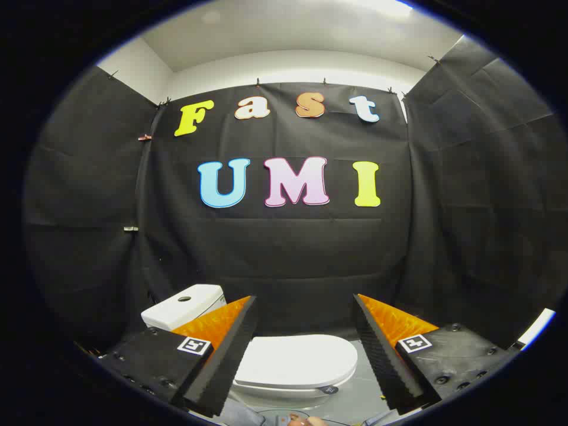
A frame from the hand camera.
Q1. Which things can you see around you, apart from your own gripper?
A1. A white toilet, black curtains, colourful letters, clips

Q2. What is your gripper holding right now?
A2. Nothing; the jaws are open

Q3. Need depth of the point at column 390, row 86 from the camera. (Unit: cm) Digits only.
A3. 120.6

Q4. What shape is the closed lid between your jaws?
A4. Rounded, roughly oval

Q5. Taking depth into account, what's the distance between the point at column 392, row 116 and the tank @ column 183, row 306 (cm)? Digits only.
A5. 170.5

